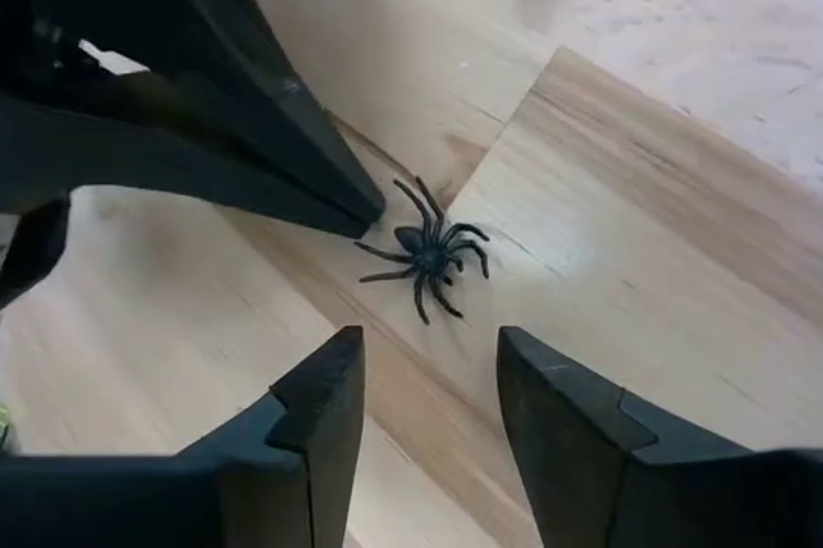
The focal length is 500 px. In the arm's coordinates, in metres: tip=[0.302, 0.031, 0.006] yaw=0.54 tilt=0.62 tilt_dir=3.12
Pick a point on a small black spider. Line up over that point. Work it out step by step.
Small black spider: pixel (433, 245)
Spot straight below the gripper: (461, 345)
Error right in the image: about -0.007 m
Error up in the image: about 0.023 m
Image right, in the arm's axes = (cos(yaw), sin(yaw)) = (cos(0.54), sin(0.54)) = (0.858, 0.514)
Image up, in the arm's axes = (-sin(yaw), cos(yaw)) = (-0.514, 0.858)
Move = error right * image right + error up * image up = -0.007 * (0.858, 0.514) + 0.023 * (-0.514, 0.858) = (-0.018, 0.016) m
New position = tip + move = (0.302, 0.031) + (-0.018, 0.016) = (0.284, 0.047) m
Distance to move = sqrt((-0.018)^2 + 0.016^2) = 0.024 m
Lined up to begin with (within 0.02 m)? 0.024 >= 0.02, so no
